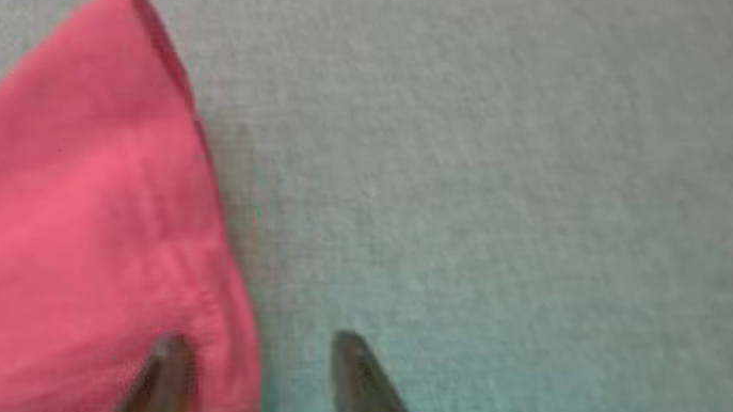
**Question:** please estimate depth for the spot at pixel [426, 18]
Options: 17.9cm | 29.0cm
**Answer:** 17.9cm

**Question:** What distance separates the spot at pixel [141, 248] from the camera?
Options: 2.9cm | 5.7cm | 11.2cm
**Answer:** 11.2cm

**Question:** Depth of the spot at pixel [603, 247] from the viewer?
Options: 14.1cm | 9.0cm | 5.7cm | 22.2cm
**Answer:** 14.1cm

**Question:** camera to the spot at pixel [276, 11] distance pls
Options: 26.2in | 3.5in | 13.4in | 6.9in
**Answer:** 6.9in

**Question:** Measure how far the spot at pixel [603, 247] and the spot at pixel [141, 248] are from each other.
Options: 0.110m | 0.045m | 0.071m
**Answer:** 0.110m

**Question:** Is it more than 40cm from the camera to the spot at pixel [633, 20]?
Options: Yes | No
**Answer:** No

